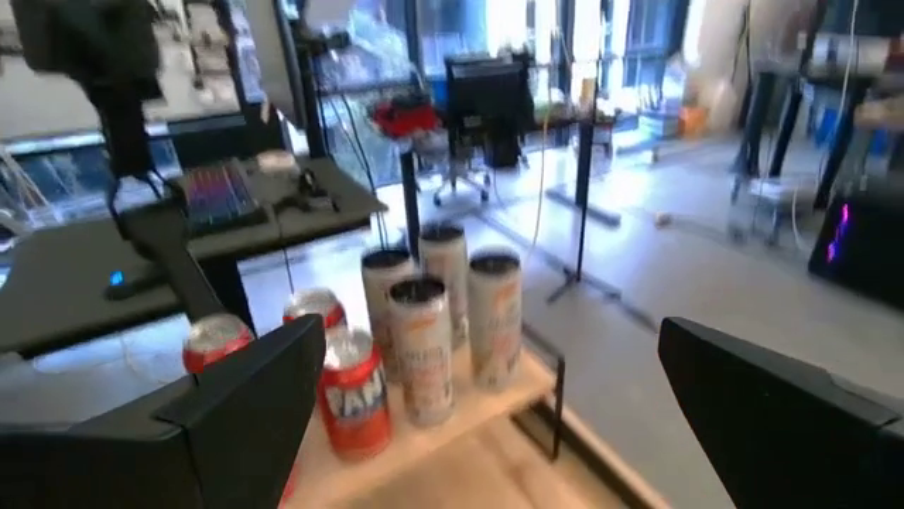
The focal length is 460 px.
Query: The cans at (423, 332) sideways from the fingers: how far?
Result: It's 4.6 centimeters to the left.
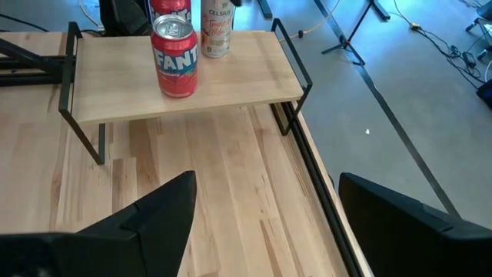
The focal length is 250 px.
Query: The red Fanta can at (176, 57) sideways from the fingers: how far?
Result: It's 11.7 centimeters to the left.
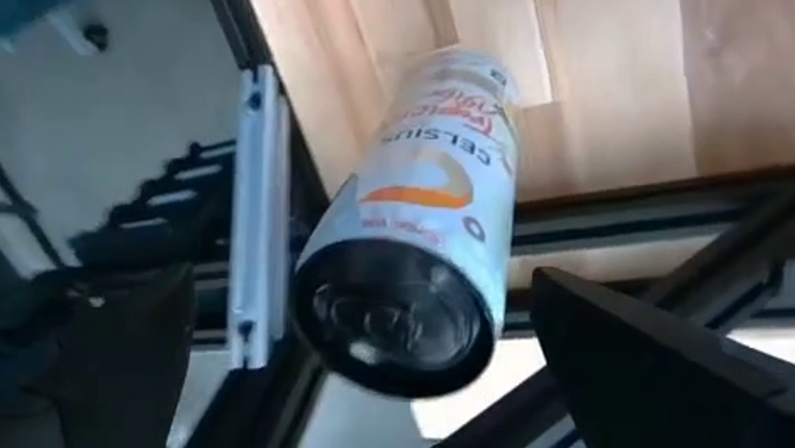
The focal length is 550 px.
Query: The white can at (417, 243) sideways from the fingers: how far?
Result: It's 1.2 centimeters to the right.
